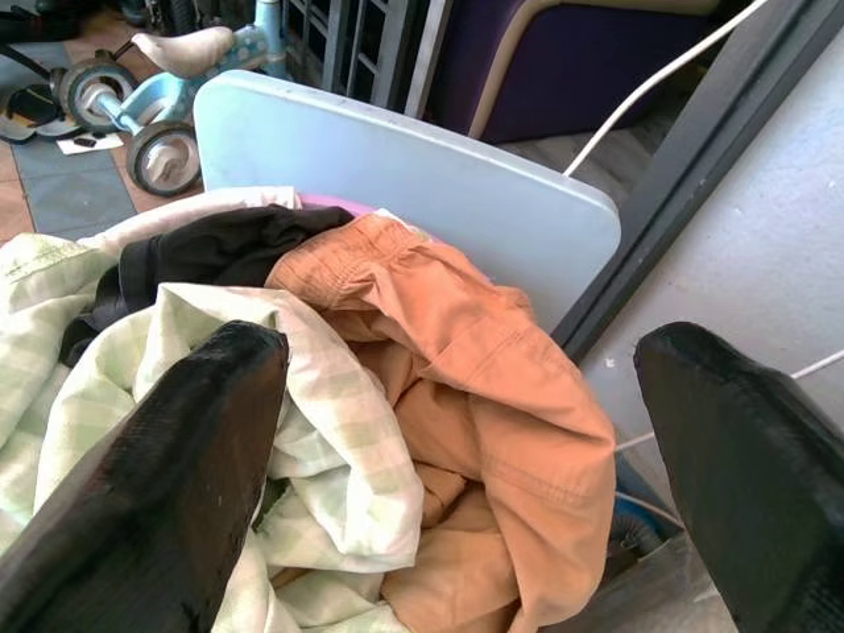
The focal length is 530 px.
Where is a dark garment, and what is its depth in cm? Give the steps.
Position in the image: (232, 247)
Edge pixels: (80, 314), (333, 207)
Span in the image = √((333 - 80)² + (314 - 207)²) = 275 px
Physical span ≈ 14.9 cm
Distance = focal length · physical span / span in the image = 530 · 14.9 / 275 = 28.7 cm
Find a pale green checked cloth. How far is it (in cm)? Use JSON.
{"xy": [344, 521], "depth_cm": 21.5}
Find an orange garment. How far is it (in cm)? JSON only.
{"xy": [496, 412], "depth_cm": 27.0}
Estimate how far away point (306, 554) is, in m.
0.23
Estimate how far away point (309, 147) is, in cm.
42.7
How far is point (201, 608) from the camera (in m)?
0.07
